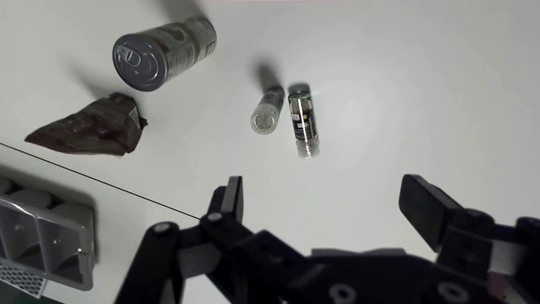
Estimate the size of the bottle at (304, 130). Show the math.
True size ≈ 13.7 cm
Opposite edges: (298, 91), (310, 158)
Size in the image = √((310 - 298)² + (158 - 91)²) = 68 px
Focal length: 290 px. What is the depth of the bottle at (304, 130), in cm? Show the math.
Depth = focal length · true size / size in the image = 290 · 13.7 / 68 = 58.4 cm
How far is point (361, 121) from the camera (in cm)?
57.8
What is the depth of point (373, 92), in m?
0.55
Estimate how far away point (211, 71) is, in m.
0.58
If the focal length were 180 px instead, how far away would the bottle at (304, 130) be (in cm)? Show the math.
Depth = focal length · true size / size in the image = 180 · 13.7 / 68 = 36.3 cm
